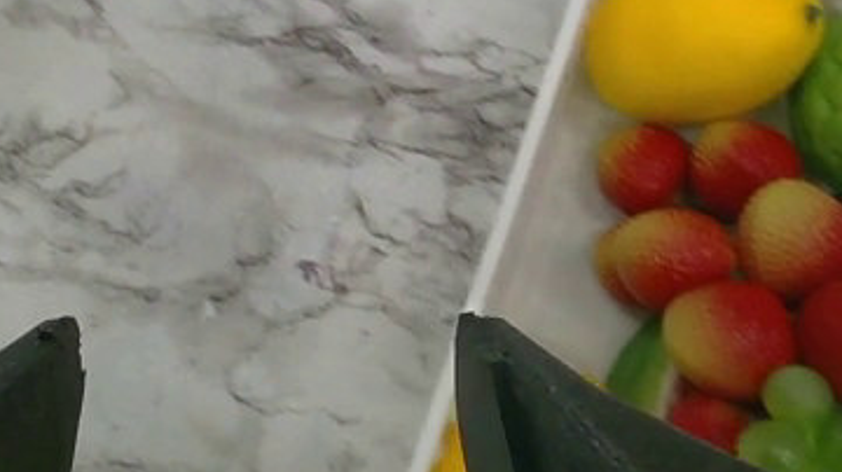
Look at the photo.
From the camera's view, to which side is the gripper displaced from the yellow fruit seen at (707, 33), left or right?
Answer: left
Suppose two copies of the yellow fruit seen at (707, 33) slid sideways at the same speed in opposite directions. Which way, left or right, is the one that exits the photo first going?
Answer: right
